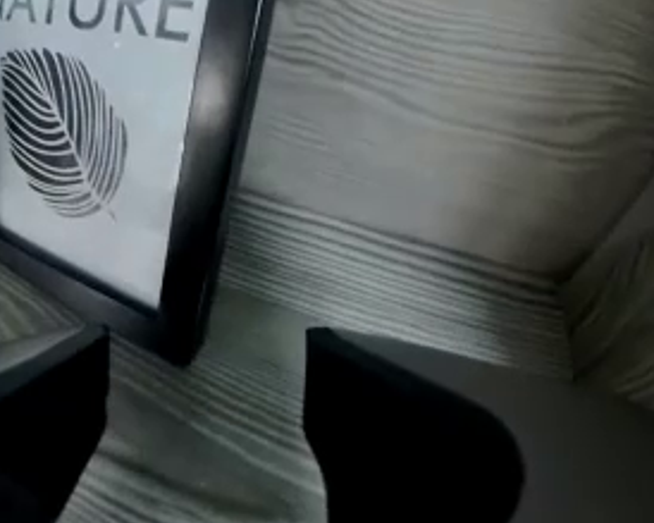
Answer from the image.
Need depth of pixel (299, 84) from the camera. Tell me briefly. From the lens, pixel (299, 84) is about 13.9 centimeters away.
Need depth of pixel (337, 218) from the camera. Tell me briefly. From the lens, pixel (337, 218) is about 19.3 centimeters away.
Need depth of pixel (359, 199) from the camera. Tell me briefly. From the lens, pixel (359, 199) is about 18.1 centimeters away.
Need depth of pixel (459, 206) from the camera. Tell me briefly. From the lens, pixel (459, 206) is about 17.4 centimeters away.
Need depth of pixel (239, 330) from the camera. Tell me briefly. From the lens, pixel (239, 330) is about 15.3 centimeters away.
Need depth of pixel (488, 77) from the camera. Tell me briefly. From the lens, pixel (488, 77) is about 12.5 centimeters away.
